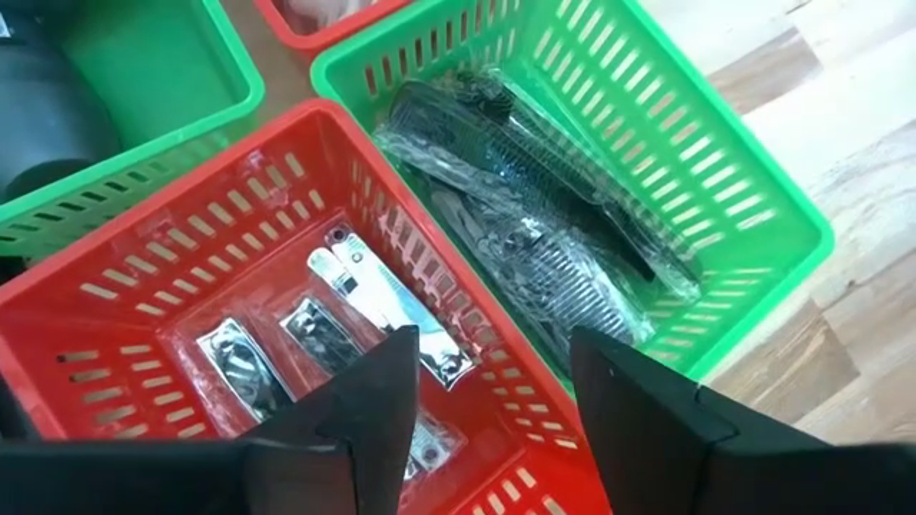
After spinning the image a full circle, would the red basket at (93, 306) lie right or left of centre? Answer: left
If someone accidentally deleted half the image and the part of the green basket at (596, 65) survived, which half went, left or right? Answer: left
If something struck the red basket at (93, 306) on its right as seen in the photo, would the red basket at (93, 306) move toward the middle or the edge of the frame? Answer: the edge
